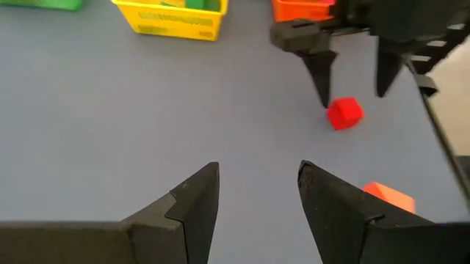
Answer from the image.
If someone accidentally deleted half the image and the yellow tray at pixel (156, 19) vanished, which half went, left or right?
Left

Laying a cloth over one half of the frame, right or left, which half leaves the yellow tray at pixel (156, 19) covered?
Left

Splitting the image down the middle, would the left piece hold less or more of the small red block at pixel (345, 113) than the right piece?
Less

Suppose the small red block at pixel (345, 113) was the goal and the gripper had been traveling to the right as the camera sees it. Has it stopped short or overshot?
Stopped short

